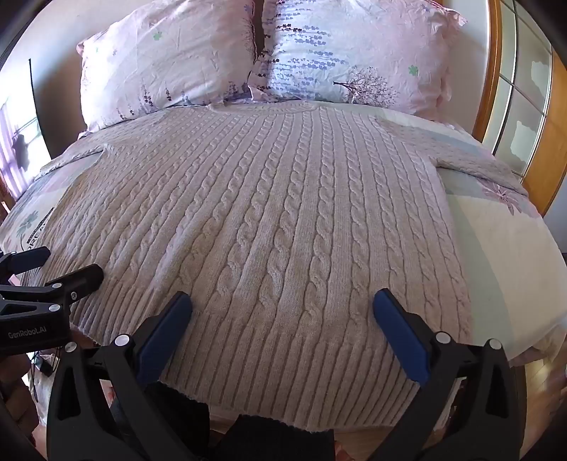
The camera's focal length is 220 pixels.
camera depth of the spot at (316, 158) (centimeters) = 21.8
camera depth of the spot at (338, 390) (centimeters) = 7.8
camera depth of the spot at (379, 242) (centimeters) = 14.0
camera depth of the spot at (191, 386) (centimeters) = 7.9
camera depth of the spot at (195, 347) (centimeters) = 9.3
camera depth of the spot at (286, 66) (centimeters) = 36.5
